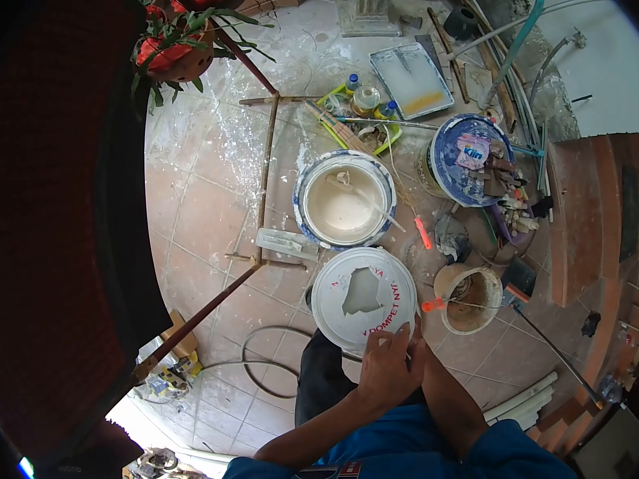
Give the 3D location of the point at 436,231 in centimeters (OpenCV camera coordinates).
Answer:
(51.8, -4.0, 100.1)

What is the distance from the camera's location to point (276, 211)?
1.108 meters

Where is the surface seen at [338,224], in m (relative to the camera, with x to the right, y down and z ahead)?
(0.055, -0.044, 0.705)

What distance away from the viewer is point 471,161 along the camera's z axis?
0.609 m

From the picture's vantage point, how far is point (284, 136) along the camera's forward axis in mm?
1035

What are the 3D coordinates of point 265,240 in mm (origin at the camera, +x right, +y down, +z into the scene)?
(-231, 3, 1029)

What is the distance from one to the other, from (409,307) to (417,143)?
84.8 cm

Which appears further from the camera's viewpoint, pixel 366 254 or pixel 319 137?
pixel 319 137

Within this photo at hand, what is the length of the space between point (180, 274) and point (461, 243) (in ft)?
4.660

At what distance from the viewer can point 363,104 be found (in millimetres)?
777

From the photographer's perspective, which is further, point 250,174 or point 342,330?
point 250,174

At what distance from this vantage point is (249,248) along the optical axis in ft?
3.651

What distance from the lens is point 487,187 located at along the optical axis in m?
0.609

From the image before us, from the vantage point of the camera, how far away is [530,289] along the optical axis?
969 millimetres

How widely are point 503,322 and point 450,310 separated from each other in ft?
1.619

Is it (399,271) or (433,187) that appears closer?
(399,271)

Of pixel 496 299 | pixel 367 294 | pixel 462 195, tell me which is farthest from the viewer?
pixel 496 299

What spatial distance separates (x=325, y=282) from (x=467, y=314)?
89.2 centimetres

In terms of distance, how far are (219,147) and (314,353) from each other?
3.290ft

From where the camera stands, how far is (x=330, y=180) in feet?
2.078

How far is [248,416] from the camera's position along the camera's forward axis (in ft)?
4.805

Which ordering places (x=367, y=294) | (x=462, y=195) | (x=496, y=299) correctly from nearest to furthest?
(x=367, y=294), (x=462, y=195), (x=496, y=299)

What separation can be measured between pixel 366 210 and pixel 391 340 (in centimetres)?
46.5
